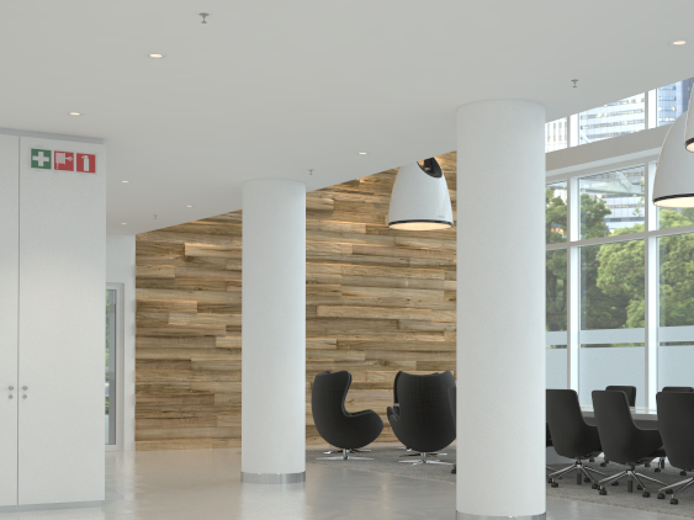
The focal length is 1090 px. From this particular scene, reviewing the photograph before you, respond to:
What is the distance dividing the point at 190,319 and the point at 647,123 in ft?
23.9

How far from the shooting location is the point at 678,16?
6.13 m

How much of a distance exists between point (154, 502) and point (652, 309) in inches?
354

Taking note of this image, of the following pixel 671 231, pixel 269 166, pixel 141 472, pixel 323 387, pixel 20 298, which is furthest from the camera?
pixel 671 231

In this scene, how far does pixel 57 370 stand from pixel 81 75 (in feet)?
8.91

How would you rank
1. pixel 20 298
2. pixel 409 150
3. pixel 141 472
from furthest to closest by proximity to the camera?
pixel 141 472
pixel 409 150
pixel 20 298

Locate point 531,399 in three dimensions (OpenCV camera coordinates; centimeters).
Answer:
(133, 101, 779)

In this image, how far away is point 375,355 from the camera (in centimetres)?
1754

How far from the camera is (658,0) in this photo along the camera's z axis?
5.88m

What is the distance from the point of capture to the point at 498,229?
310 inches

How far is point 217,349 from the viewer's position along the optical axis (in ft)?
53.4

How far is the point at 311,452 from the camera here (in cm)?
1496

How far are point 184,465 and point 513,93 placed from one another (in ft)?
23.7

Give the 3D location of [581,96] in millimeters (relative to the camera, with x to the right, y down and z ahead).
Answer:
(1672, -1159, 7883)

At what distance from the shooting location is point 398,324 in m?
17.8

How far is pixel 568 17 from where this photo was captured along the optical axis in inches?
243

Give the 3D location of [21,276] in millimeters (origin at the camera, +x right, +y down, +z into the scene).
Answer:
(-2637, 142, 8979)

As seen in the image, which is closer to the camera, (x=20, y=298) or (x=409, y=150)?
(x=20, y=298)

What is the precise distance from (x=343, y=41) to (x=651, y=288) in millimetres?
10389

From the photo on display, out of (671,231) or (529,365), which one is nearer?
(529,365)

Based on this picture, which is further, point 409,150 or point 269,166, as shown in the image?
point 269,166

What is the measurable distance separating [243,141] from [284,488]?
11.1 feet

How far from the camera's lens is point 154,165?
34.8 ft
